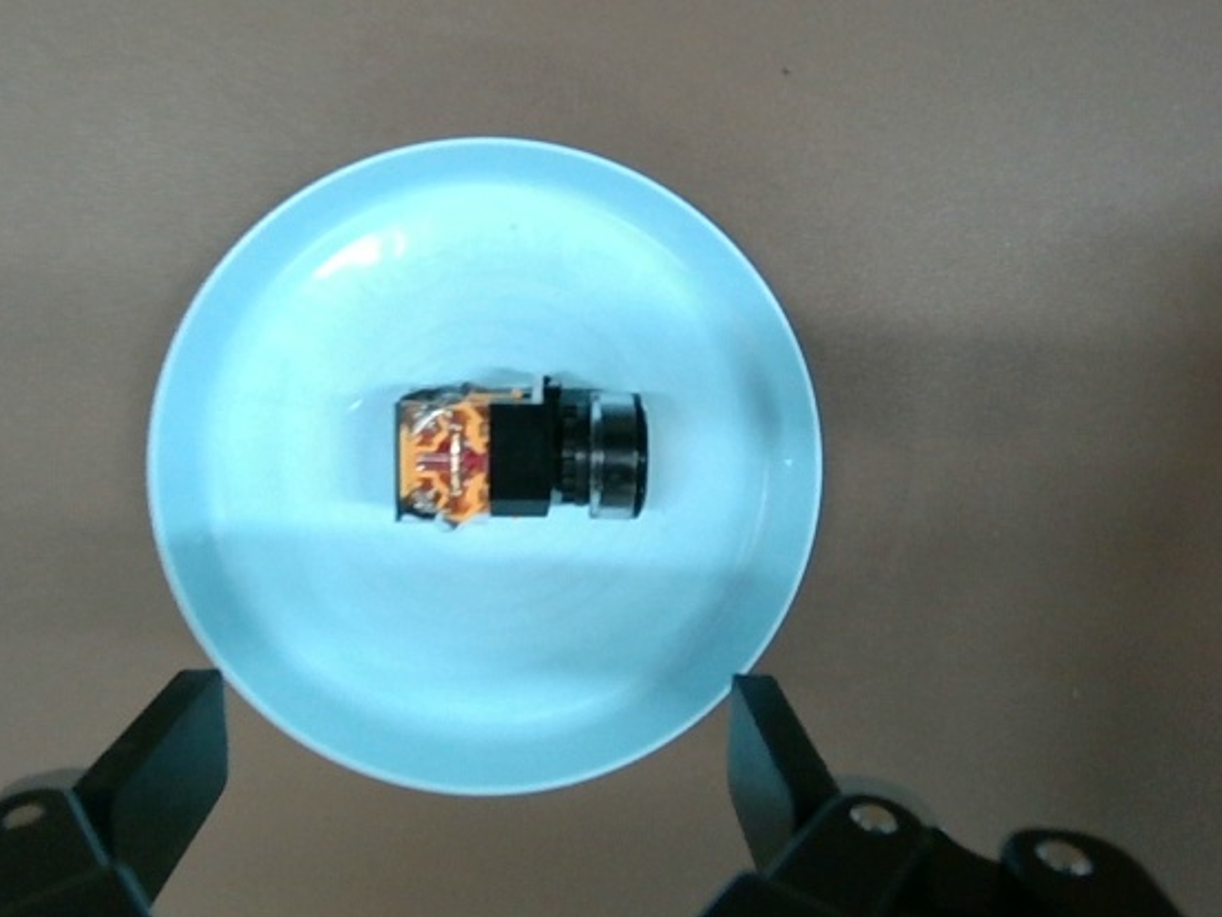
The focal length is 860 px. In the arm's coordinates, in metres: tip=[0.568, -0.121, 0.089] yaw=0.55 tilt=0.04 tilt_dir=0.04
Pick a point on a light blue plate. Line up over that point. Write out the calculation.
Light blue plate: at (502, 655)
Spot straight below the gripper: (486, 576)
Gap right in the image ≈ 0.004 m
Gap up in the image ≈ -0.025 m
Image right, in the arm's axes = (cos(yaw), sin(yaw)) = (cos(0.55), sin(0.55)) = (0.853, 0.523)
Image up, in the arm's axes = (-sin(yaw), cos(yaw)) = (-0.523, 0.853)
Move = gap right × image right + gap up × image up = 0.004 × (0.853, 0.523) + (-0.025) × (-0.523, 0.853) = (0.016, -0.019) m
Goal = tip + move = (0.568, -0.121) + (0.016, -0.019) = (0.584, -0.140) m
Distance to move = √(0.016² + (-0.019)²) = 0.025 m
Lined up to begin with (within 0.02 m)? 0.025 ≥ 0.02, so no
